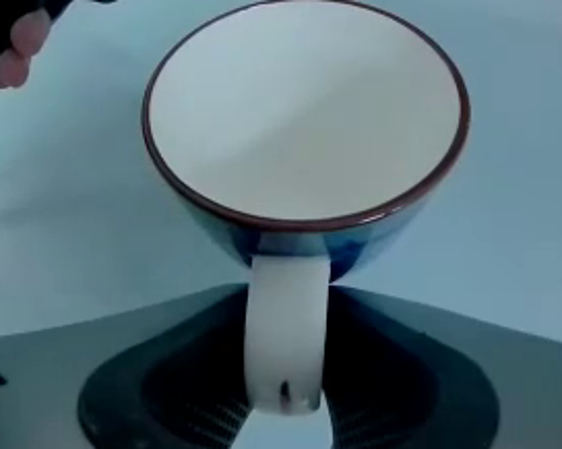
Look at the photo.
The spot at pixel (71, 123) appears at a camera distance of 24.3 centimeters.
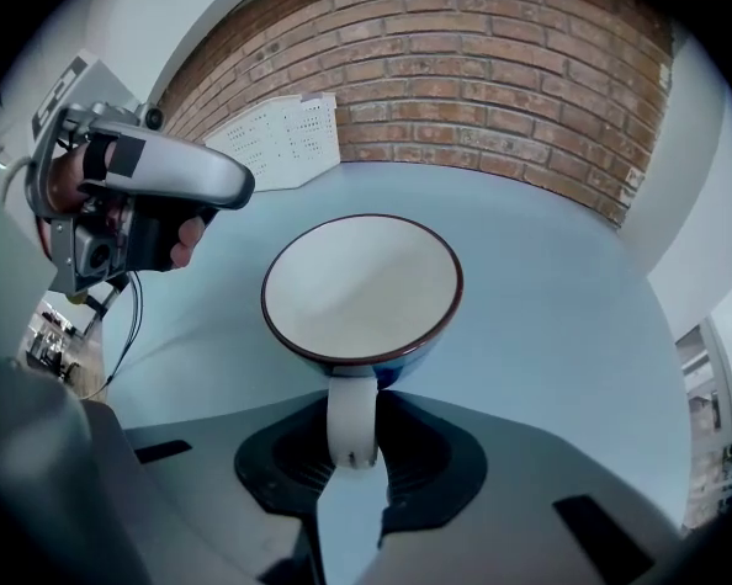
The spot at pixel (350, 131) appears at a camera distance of 46.2 centimeters.
